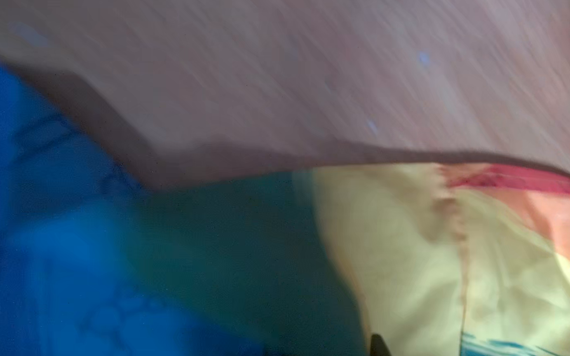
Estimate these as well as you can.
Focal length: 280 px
Find the real distance, not the image one, between the point at x=450, y=164 and the point at x=46, y=120.
[1] 13.8 centimetres [2] 21.0 centimetres
1
The point at x=561, y=146 is further than the point at x=415, y=33 by how much?
[1] 15.2 centimetres [2] 3.3 centimetres [3] 32.5 centimetres [4] 7.1 centimetres
2
Tell me how far into the scene the point at x=406, y=154 sits, measured from the camera.
[1] 11.1 centimetres [2] 21.7 centimetres
1
distance the point at x=561, y=146 and the point at x=306, y=2
[1] 17.5 centimetres [2] 35.8 centimetres
1
In the actual world, the point at x=415, y=33 is how far from the point at x=37, y=284?
[1] 26.1 centimetres [2] 46.5 centimetres [3] 14.6 centimetres [4] 82.8 centimetres
3
how much behind the point at x=46, y=120 is the point at x=306, y=2
[1] 1.3 centimetres [2] 2.7 centimetres
2
